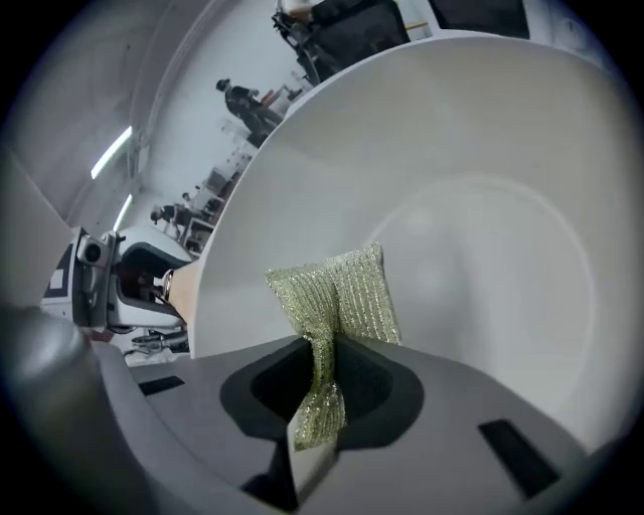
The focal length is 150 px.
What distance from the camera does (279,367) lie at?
65 mm

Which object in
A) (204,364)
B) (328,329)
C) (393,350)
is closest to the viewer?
(204,364)

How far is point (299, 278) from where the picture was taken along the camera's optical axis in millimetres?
109

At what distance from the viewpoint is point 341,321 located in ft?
0.37

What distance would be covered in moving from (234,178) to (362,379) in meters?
4.84

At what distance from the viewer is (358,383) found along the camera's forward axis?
0.242 feet

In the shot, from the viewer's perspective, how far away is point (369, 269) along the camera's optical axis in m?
0.12

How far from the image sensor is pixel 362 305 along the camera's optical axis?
114mm

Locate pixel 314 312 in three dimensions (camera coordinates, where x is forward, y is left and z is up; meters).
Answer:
(0.105, 0.008, -0.037)

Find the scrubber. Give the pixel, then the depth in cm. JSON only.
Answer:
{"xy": [340, 293], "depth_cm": 11.5}

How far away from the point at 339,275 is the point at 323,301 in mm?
23

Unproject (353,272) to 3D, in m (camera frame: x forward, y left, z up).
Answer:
(0.116, -0.022, -0.009)

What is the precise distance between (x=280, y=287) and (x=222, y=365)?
2.43 inches

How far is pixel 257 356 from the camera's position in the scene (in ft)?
0.22

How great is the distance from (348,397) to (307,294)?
0.08 meters

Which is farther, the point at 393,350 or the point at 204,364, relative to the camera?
the point at 393,350

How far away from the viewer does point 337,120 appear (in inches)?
3.38

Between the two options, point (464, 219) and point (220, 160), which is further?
point (220, 160)
